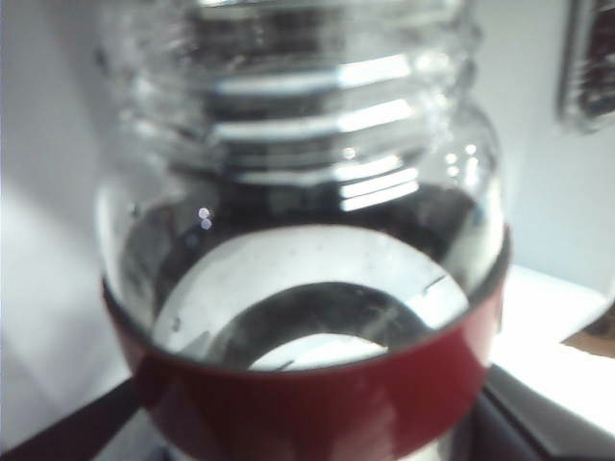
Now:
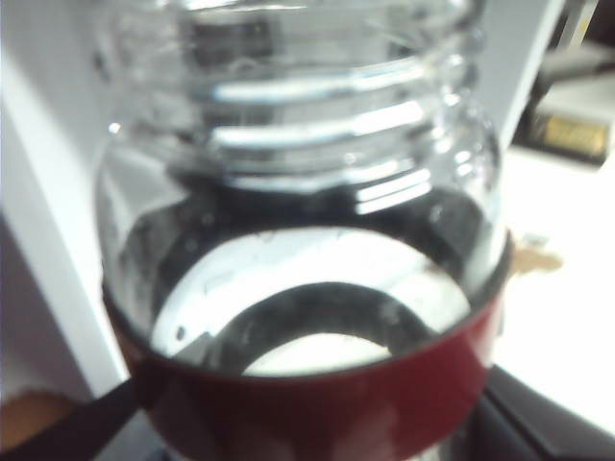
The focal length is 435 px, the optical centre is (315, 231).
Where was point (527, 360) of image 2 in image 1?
out of view
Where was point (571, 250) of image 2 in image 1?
out of view
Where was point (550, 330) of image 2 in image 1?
out of view
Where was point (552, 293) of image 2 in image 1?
out of view
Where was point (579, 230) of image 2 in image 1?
out of view
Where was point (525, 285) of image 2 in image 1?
out of view
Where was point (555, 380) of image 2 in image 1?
out of view
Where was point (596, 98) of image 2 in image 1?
out of view
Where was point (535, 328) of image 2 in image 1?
out of view
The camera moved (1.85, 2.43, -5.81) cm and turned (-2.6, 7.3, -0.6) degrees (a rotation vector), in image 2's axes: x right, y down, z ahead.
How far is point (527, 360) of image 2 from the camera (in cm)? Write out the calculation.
Match in image 1: out of view, so can't triangulate
Depth by eye: about 26.0 cm
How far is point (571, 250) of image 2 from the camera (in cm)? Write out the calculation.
Match in image 1: out of view, so can't triangulate
Depth by eye: about 32.8 cm
